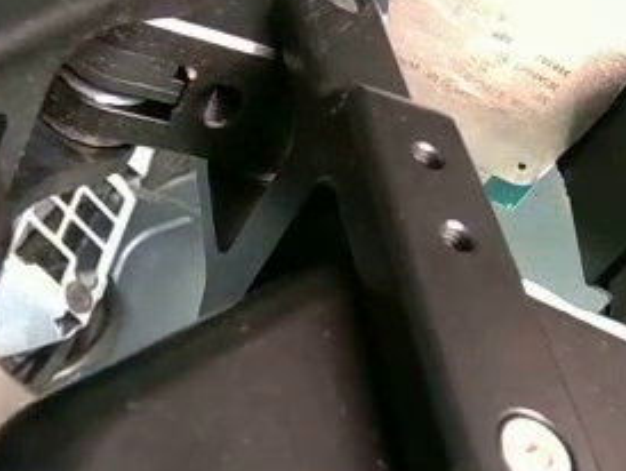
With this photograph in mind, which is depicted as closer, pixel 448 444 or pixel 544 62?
pixel 448 444

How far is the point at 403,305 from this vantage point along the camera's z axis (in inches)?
3.02

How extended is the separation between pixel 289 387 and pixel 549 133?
93 mm

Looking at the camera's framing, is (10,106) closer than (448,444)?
No

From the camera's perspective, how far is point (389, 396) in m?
0.08

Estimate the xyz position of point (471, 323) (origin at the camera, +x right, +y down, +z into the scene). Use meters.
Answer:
(0.014, 0.007, 0.076)

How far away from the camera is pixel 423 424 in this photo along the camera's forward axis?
0.07 metres

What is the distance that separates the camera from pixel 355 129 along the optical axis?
9.4cm

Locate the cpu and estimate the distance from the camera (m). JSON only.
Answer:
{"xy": [519, 12], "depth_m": 0.140}

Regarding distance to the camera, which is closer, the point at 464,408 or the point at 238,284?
the point at 464,408

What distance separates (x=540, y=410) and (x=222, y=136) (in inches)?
2.51

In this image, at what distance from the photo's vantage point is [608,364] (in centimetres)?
8.8

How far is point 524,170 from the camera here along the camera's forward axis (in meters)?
0.16

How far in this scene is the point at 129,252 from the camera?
0.36m

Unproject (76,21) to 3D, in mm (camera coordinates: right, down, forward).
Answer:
(-23, -21, 93)

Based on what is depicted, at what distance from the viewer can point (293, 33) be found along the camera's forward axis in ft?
0.37

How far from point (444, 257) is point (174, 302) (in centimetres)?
25.0

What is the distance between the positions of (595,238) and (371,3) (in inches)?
2.09
